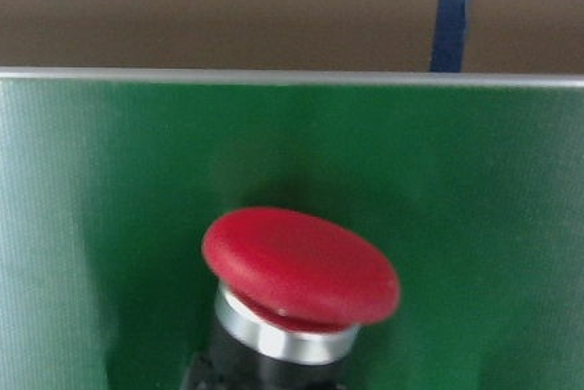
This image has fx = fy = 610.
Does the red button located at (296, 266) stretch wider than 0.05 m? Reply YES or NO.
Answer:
NO.
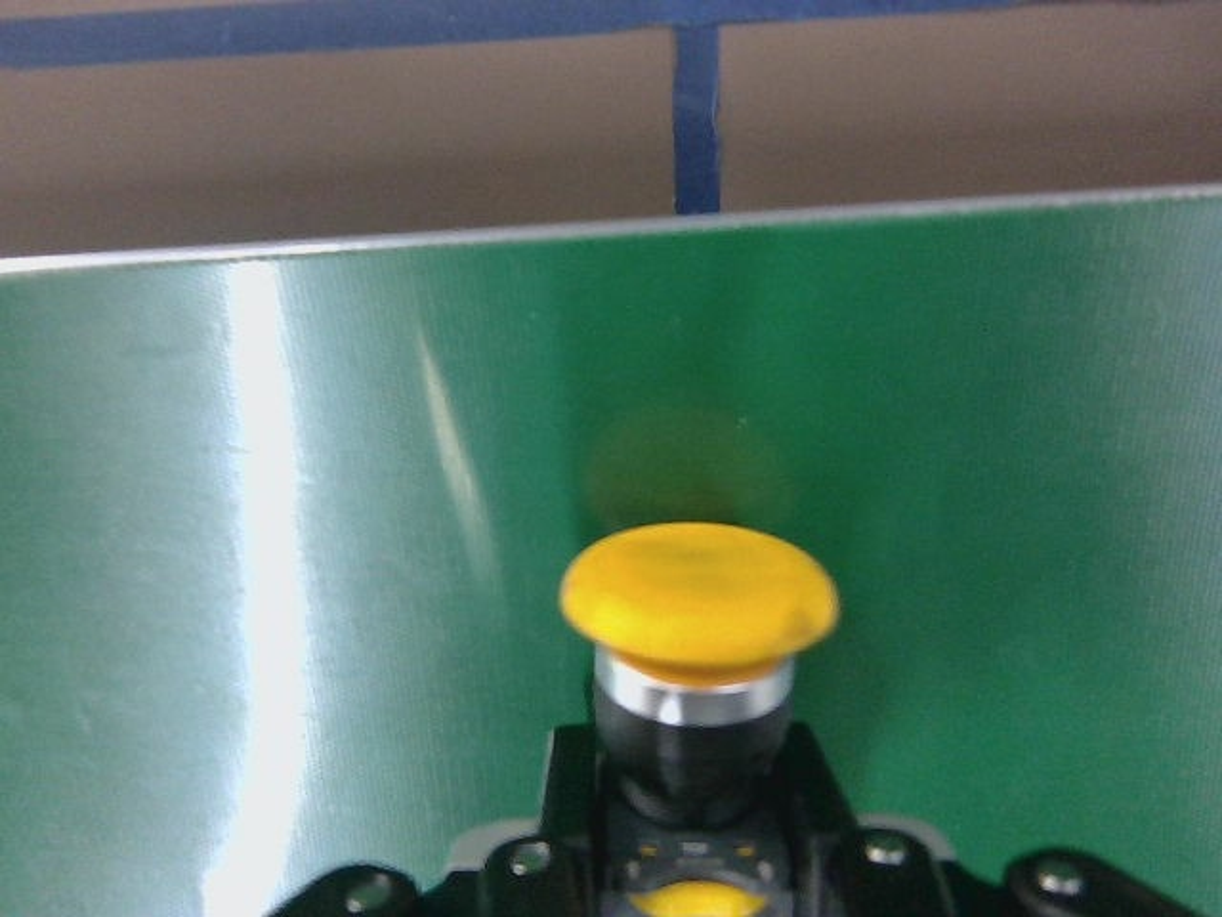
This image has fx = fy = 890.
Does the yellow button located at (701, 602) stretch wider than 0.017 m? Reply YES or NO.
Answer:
YES.
